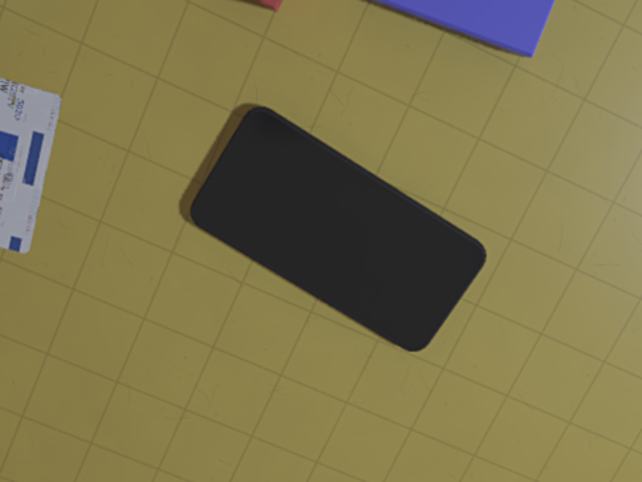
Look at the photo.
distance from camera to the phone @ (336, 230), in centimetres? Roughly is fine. Approximately 43 cm.
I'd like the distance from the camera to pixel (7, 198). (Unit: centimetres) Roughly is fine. 43 cm, roughly.
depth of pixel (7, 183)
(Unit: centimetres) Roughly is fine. Estimated at 43 cm.
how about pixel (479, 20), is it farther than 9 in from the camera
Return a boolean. true
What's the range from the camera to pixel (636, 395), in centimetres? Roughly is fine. Approximately 46 cm.
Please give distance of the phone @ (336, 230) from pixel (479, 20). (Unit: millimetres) I get 126 mm.
